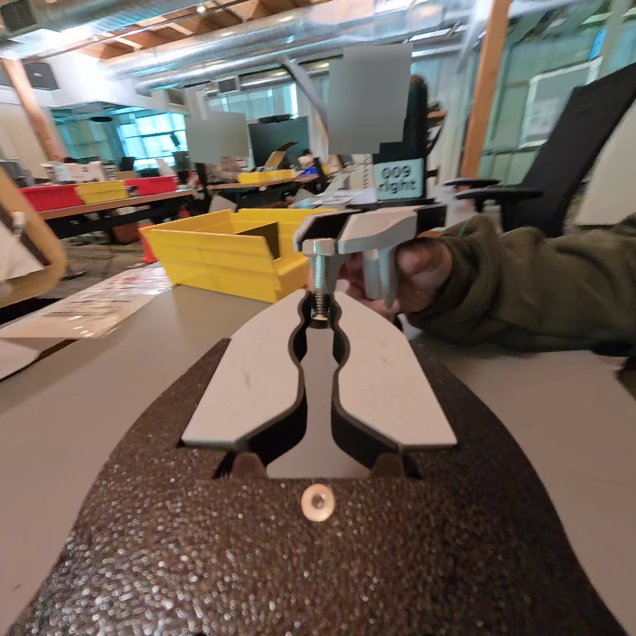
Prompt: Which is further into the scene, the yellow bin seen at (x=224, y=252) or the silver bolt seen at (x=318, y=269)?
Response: the yellow bin

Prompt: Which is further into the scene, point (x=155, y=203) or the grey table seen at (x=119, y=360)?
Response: point (x=155, y=203)

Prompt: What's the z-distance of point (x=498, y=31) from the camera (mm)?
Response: 2688 mm

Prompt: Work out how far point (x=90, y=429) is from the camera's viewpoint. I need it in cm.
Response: 22.7 cm

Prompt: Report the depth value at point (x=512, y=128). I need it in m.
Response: 4.843 m

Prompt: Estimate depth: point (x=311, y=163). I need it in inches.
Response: 186.0 in

